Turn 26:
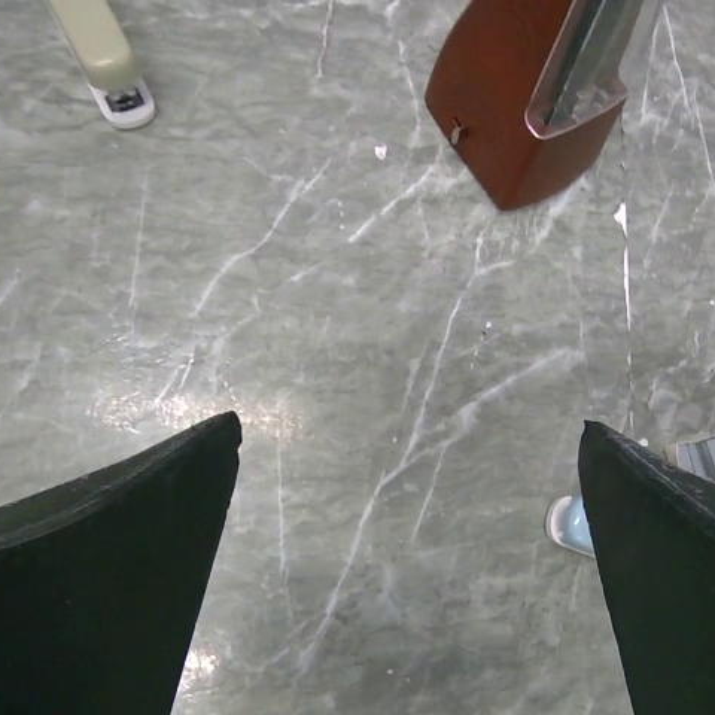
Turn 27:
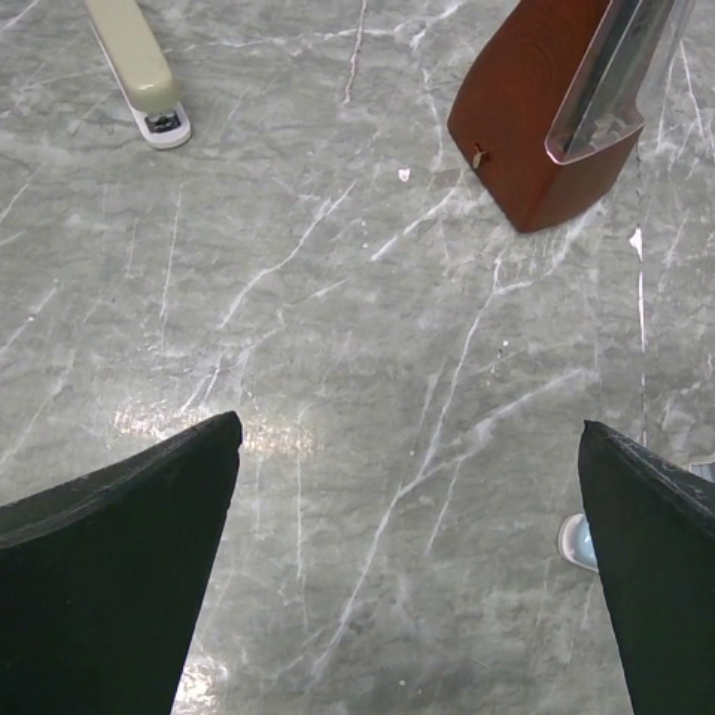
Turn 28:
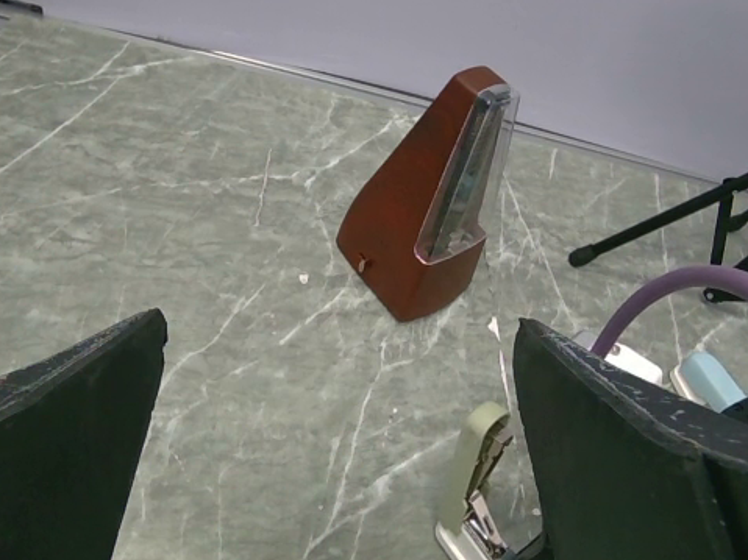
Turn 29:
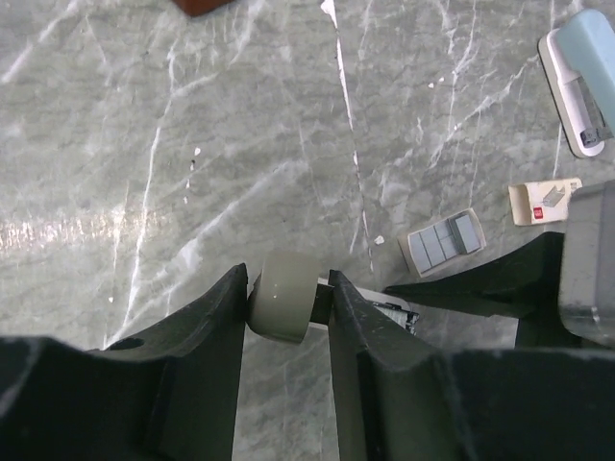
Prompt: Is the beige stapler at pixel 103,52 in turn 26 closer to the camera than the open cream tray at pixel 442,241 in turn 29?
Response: no

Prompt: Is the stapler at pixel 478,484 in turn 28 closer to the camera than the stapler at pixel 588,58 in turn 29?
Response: no

